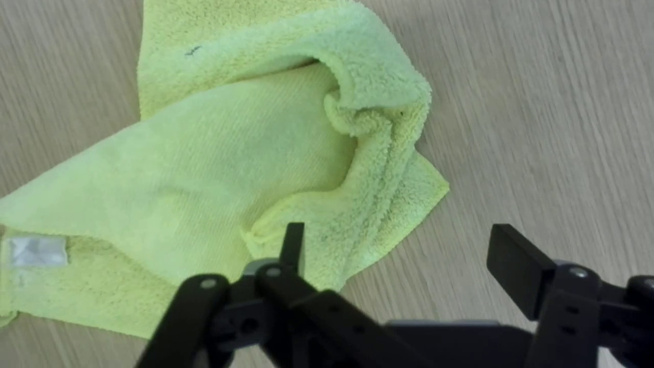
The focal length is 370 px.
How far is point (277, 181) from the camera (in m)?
0.189
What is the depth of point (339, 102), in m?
0.170
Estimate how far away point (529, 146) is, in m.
0.219
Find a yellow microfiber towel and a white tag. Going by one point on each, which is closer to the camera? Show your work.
Yellow microfiber towel: pixel (271, 139), depth ≈ 17.9 cm
White tag: pixel (37, 251), depth ≈ 22.8 cm
Compare the depths: 17.9 < 22.8
Answer: yellow microfiber towel
